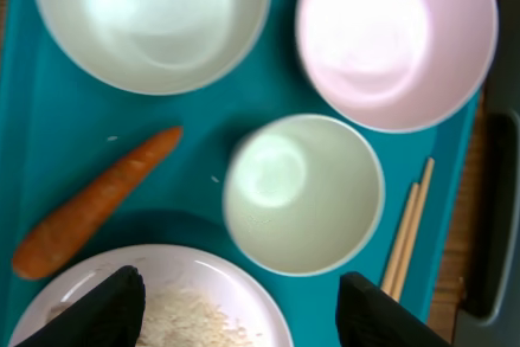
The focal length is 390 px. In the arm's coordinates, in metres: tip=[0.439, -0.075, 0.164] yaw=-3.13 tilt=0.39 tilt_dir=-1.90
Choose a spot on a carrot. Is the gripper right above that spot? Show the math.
Carrot: at (59, 236)
Going straight down, the gripper lands at: (206, 178)
Gap right in the picture ≈ -0.086 m
Gap up in the picture ≈ -0.030 m
Picture right, in the arm's axes = (cos(yaw), sin(yaw)) = (cos(-3.13), sin(-3.13)) = (-1.000, -0.012)
Picture up, in the arm's axes = (-sin(yaw), cos(yaw)) = (0.012, -1.000)
Move = gap right * picture right + gap up * picture up = -0.086 * (-1.000, -0.012) + (-0.030) * (0.012, -1.000) = (0.086, 0.031) m
Target = tip + move = (0.439, -0.075) + (0.086, 0.031) = (0.525, -0.044) m
Length of the move = sqrt(0.086^2 + 0.031^2) = 0.091 m
Lined up (within 0.02 m)? 0.091 >= 0.02, so no
